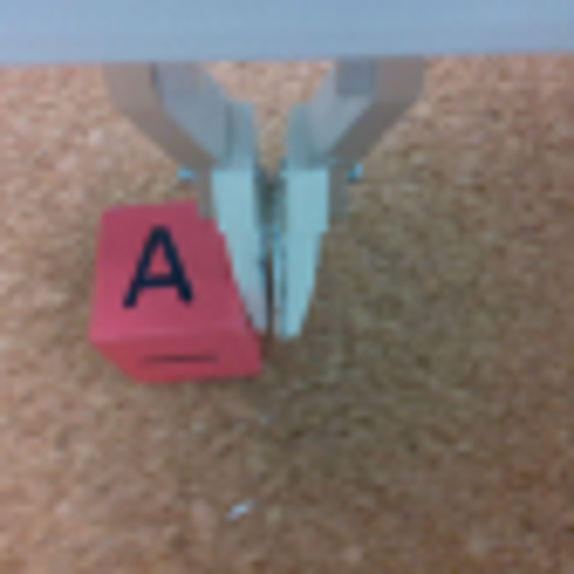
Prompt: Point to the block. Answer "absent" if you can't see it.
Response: [181, 297]

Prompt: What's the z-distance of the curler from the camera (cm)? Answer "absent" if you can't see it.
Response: absent

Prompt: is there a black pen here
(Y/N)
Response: N

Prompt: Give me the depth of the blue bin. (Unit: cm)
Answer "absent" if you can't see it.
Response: absent

